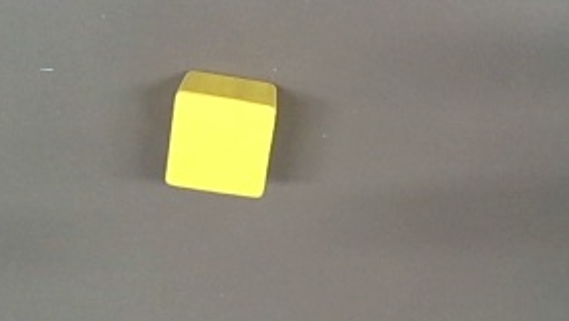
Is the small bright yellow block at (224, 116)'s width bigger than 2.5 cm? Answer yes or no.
Yes
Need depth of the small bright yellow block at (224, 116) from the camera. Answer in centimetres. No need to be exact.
38 cm
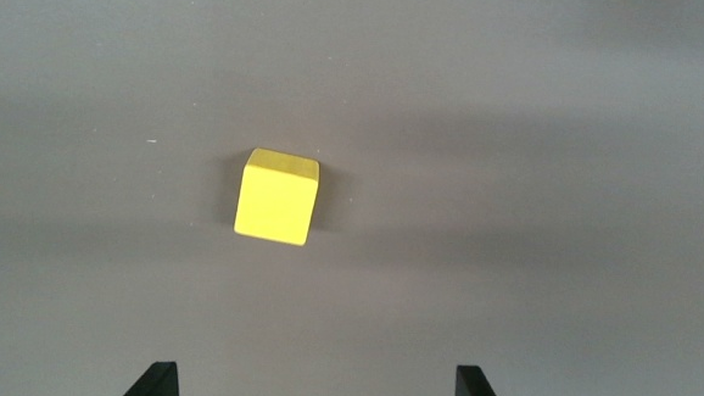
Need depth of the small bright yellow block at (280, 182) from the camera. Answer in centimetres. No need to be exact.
31 cm
